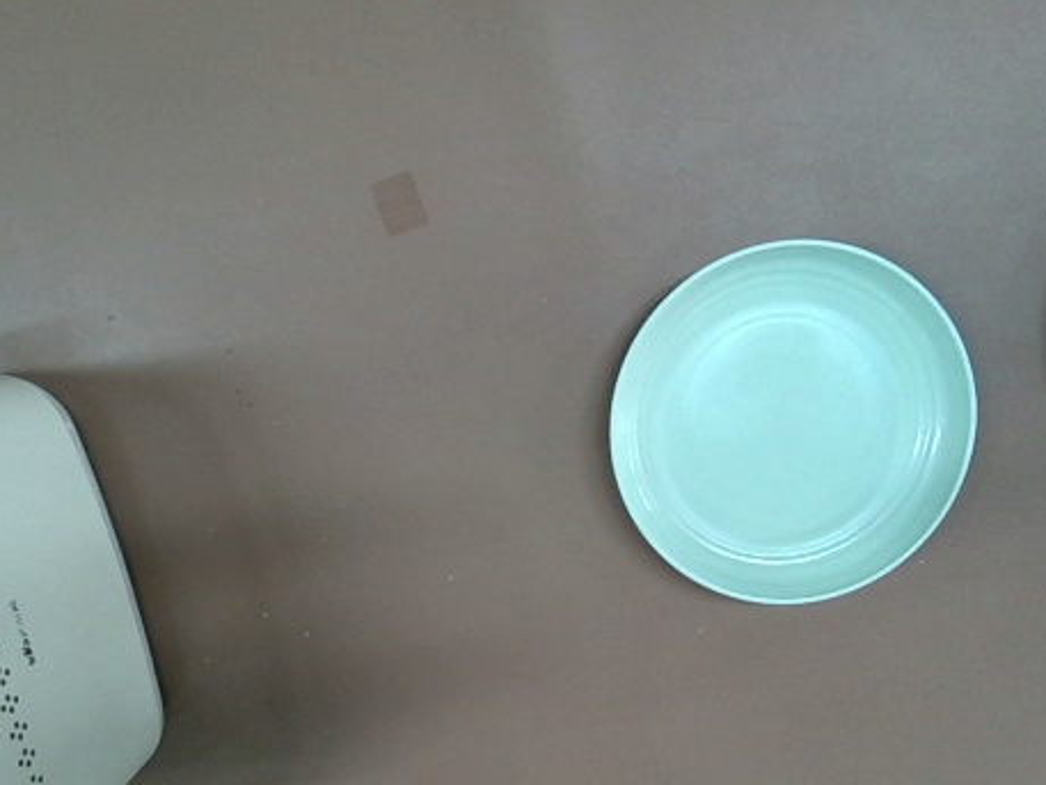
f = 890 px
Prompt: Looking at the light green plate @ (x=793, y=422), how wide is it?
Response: The real-world width of the light green plate @ (x=793, y=422) is close to 0.20 m.

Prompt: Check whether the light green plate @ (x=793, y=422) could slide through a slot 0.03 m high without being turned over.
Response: yes

